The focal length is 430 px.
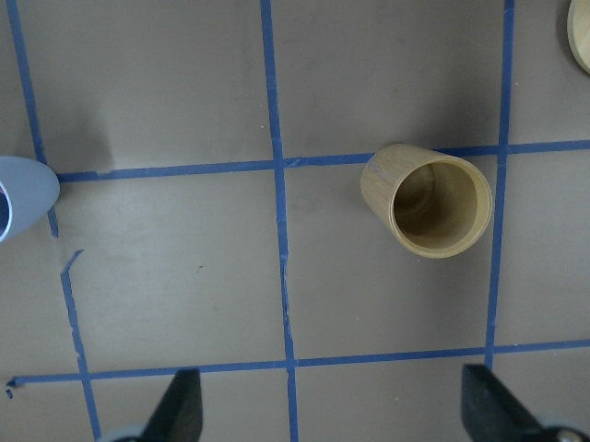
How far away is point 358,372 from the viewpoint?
0.517 metres

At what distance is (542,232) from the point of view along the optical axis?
47.6 centimetres

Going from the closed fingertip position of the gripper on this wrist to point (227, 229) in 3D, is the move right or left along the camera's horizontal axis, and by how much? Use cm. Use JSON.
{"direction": "left", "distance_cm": 8.8}

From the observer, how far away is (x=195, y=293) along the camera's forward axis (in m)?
0.486

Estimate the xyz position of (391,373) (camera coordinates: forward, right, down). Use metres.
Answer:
(0.519, 0.114, 0.185)

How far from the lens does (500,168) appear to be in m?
0.456

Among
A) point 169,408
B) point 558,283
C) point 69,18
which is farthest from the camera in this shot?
point 558,283

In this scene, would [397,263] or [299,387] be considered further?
[299,387]

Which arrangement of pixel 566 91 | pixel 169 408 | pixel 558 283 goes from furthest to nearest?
pixel 558 283
pixel 566 91
pixel 169 408

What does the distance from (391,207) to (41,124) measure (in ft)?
1.180

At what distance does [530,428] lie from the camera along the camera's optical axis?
0.110 metres

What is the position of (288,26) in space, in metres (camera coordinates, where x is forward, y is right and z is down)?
(0.416, -0.009, -0.189)

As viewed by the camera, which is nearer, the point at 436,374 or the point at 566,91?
the point at 566,91

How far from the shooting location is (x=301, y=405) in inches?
20.77

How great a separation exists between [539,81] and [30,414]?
694 millimetres

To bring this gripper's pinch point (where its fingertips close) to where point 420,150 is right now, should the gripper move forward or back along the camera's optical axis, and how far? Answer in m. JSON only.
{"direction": "forward", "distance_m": 0.212}

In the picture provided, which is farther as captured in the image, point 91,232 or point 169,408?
point 91,232

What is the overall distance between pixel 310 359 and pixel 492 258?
0.241 m

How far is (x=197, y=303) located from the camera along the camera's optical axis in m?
0.489

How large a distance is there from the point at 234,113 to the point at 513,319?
0.396m

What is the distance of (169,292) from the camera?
48.5 centimetres

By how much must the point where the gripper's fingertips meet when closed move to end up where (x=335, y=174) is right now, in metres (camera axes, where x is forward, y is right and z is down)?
(0.294, 0.029, -0.107)

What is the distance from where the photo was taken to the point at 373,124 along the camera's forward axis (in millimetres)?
441

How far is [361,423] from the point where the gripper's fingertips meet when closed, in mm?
430

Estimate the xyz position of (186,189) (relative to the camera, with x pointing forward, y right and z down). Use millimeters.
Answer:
(455, -117, -34)

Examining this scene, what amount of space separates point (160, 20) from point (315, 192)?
227 mm

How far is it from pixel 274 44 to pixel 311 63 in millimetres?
40
